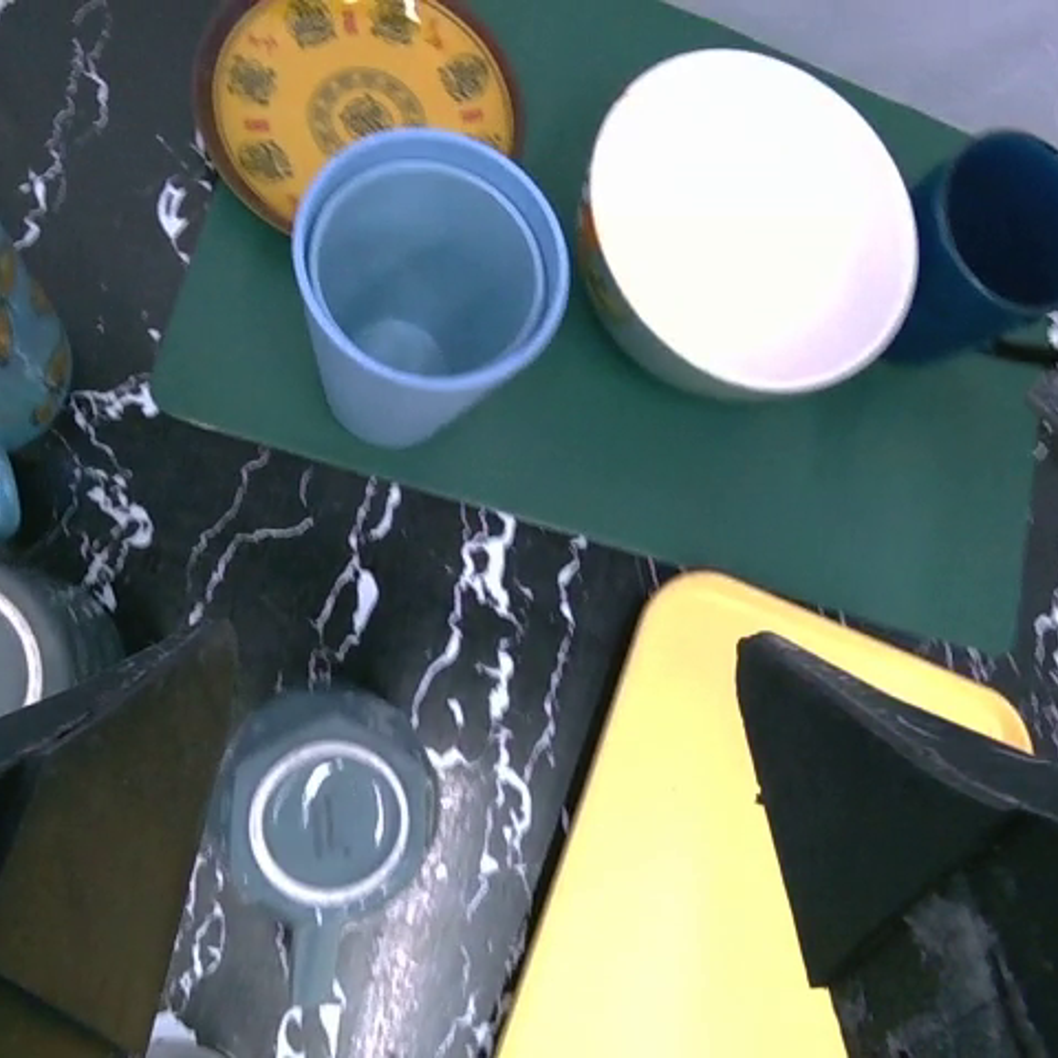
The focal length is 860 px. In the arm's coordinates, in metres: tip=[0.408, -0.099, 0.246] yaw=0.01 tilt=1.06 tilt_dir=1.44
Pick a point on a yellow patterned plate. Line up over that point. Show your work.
Yellow patterned plate: at (300, 78)
Spot straight below the gripper: (364, 674)
Gap right in the picture ≈ -0.042 m
Gap up in the picture ≈ 0.274 m
Picture right, in the arm's axes = (cos(yaw), sin(yaw)) = (cos(0.01), sin(0.01)) = (1.000, 0.010)
Picture up, in the arm's axes = (-sin(yaw), cos(yaw)) = (-0.010, 1.000)
Move = gap right × picture right + gap up × picture up = -0.042 × (1.000, 0.010) + 0.274 × (-0.010, 1.000) = (-0.045, 0.274) m
Target = tip + move = (0.408, -0.099) + (-0.045, 0.274) = (0.363, 0.175) m
Length of the move = √((-0.045)² + 0.274²) = 0.278 m
Lined up already (within 0.02 m)? 0.278 ≥ 0.02, so no
